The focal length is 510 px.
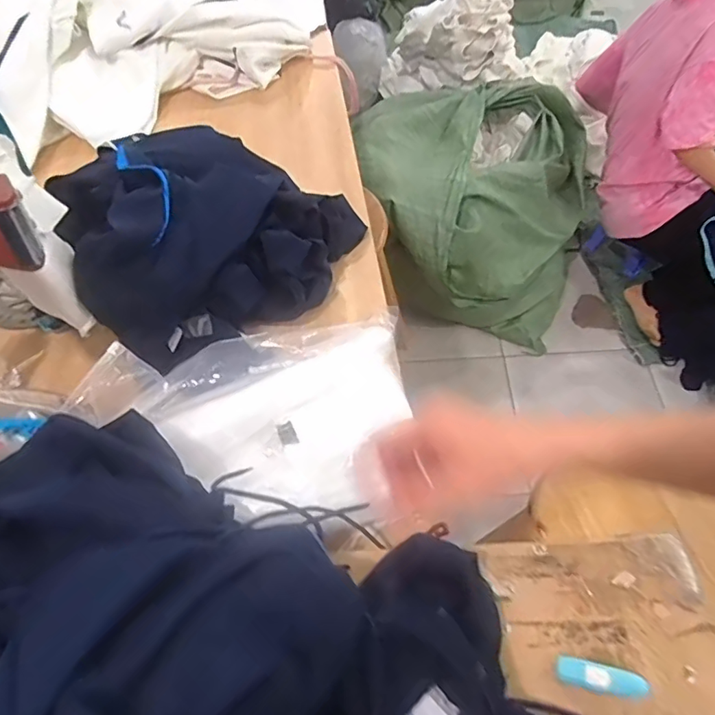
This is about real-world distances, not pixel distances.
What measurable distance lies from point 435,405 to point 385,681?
1144 mm

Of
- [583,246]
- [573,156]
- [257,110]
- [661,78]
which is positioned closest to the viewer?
[257,110]

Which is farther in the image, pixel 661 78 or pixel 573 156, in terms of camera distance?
pixel 573 156

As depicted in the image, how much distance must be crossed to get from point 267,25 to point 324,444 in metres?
0.838

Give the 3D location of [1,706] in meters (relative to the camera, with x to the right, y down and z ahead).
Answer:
(-0.171, 0.168, 0.262)

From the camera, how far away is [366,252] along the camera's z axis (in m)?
0.741

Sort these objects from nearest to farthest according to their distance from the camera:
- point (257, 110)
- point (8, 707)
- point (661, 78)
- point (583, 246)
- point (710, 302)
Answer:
point (8, 707)
point (257, 110)
point (661, 78)
point (710, 302)
point (583, 246)

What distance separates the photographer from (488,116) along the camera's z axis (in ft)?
4.931

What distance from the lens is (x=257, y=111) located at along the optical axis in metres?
0.922

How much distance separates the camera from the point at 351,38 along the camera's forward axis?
1.944m

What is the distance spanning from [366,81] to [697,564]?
6.291 feet

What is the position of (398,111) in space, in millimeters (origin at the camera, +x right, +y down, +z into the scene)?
(113, -674, 1373)

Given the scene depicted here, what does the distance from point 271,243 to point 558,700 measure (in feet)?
1.780

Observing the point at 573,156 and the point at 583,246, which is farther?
the point at 583,246

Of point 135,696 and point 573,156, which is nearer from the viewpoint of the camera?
point 135,696

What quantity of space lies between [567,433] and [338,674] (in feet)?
3.793

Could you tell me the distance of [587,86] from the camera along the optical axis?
4.778 ft

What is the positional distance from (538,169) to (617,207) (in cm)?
27.4

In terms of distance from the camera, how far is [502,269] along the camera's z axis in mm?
1293

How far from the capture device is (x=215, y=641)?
311 mm

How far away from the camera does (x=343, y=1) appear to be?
2.126m

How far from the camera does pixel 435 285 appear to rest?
129.2 centimetres

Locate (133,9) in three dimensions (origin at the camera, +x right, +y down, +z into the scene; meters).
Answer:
(-0.391, -0.610, 0.890)
